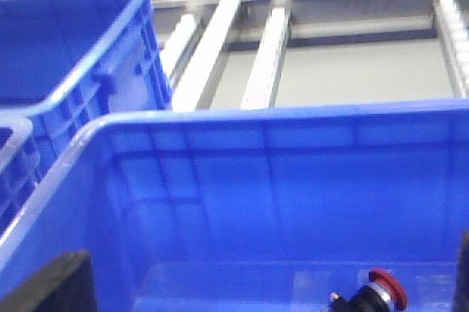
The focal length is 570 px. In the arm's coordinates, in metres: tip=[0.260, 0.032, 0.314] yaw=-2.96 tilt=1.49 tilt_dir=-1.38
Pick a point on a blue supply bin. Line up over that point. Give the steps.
Blue supply bin: pixel (221, 223)
Going straight down, the gripper lands: below the image
Error right in the image ≈ -0.068 m
Error up in the image ≈ 0.324 m
Image right, in the arm's axes = (cos(yaw), sin(yaw)) = (cos(-2.96), sin(-2.96)) = (-0.984, -0.181)
Image up, in the arm's axes = (-sin(yaw), cos(yaw)) = (0.181, -0.984)
Move = error right × image right + error up × image up = -0.068 × (-0.984, -0.181) + 0.324 × (0.181, -0.984) = (0.126, -0.307) m
New position = tip + move = (0.260, 0.032) + (0.126, -0.307) = (0.386, -0.275) m
Length of the move = √(0.126² + (-0.307)²) = 0.332 m
Lined up to begin with (within 0.02 m)? 0.332 ≥ 0.02, so no
